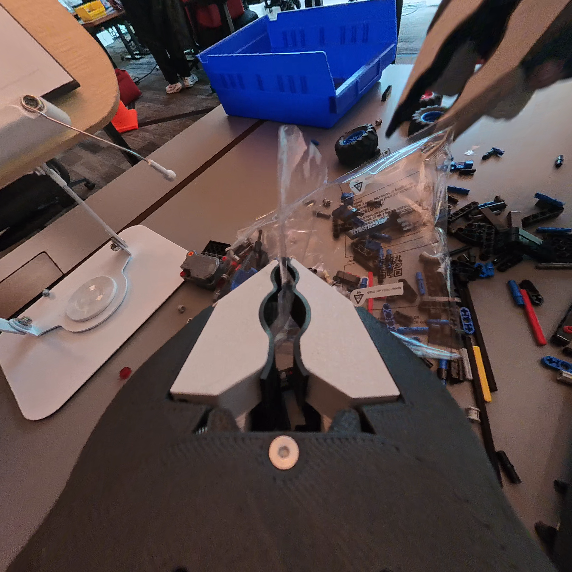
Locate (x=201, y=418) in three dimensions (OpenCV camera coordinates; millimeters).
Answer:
(-21, 32, 59)

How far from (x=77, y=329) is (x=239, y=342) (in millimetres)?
295

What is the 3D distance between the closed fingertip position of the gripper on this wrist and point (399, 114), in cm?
16.5

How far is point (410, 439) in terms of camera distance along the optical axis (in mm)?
55

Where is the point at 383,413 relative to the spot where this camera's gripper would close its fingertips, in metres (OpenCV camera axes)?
(0.024, 0.047, -0.092)

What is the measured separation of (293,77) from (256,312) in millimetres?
434

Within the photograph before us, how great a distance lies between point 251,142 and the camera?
17.33 inches

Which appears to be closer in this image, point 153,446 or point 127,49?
point 153,446

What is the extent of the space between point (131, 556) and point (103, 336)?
0.290 meters

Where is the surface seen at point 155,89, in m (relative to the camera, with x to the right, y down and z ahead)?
(-1.752, -2.642, 3.227)

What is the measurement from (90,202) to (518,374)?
63.0cm

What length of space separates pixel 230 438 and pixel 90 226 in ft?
1.591

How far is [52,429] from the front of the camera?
22.4cm

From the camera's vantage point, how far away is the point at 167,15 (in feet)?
7.781

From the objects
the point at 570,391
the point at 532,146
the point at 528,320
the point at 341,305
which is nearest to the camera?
the point at 341,305

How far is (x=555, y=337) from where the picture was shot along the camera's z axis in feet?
0.581

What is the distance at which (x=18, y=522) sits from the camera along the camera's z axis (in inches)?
7.41

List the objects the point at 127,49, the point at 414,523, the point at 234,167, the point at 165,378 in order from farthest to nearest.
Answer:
the point at 127,49 > the point at 234,167 > the point at 165,378 > the point at 414,523

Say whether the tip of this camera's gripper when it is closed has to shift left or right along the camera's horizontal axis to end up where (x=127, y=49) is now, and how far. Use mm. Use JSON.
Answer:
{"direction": "left", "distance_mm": 2757}

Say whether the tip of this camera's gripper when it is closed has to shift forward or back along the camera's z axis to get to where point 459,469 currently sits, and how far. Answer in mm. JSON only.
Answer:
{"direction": "back", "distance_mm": 102}

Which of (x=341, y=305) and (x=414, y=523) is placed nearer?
(x=414, y=523)

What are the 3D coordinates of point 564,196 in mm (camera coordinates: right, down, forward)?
(286, -92, 246)

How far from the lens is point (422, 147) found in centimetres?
17.3

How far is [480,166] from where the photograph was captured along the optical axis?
0.292 metres

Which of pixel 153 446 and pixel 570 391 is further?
pixel 570 391

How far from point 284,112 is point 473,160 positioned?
31.3 cm

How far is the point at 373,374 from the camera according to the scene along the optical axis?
69 millimetres
